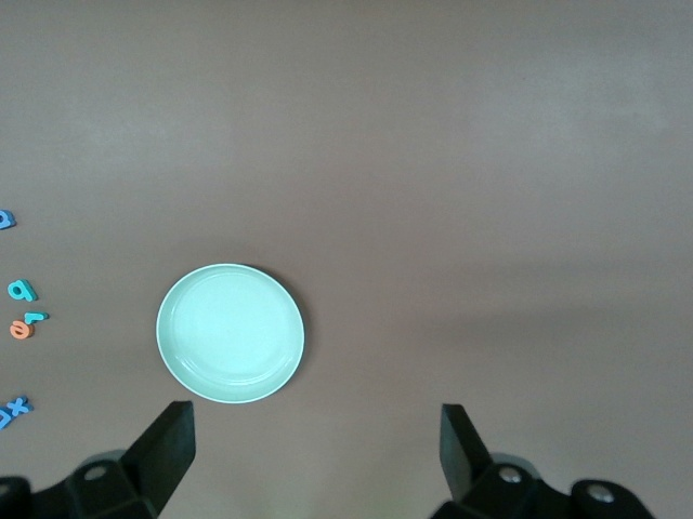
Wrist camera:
(1) Does the round mint-green plate fit in 26 centimetres of space side to side?
Solution: yes
(2) Give me the range from the camera to the round mint-green plate.
Solution: about 57.8 centimetres
